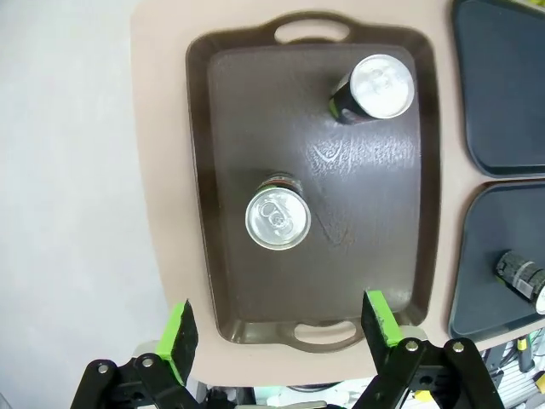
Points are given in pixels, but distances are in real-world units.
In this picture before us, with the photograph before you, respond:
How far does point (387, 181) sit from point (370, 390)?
0.311 m

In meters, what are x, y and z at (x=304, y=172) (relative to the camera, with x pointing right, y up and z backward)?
(0.037, 0.041, -0.355)

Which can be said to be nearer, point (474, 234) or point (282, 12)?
point (282, 12)

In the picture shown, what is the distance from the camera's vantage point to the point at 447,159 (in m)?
0.345

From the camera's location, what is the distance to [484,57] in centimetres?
30.8

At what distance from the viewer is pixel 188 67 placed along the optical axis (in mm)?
310

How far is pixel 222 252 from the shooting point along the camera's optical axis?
382 millimetres

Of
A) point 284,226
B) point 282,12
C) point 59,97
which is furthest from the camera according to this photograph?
point 59,97

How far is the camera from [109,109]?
349 millimetres

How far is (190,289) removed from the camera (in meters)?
0.401

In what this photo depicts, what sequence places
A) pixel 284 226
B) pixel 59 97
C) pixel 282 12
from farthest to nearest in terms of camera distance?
1. pixel 59 97
2. pixel 282 12
3. pixel 284 226

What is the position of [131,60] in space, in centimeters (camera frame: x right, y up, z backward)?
(-17.8, 18.7, -33.3)

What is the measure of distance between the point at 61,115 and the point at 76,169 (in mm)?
83

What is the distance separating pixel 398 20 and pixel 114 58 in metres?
0.364

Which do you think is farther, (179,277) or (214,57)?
(179,277)

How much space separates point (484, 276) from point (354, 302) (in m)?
0.211

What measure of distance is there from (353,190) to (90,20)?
1.401 feet

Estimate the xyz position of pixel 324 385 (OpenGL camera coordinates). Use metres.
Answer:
(0.109, -0.372, -0.570)

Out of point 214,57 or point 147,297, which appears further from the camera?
point 147,297

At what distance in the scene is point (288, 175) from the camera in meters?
0.356

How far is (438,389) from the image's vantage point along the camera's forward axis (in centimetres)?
8.6

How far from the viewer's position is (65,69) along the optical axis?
33.8 cm

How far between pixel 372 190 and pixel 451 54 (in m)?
0.211
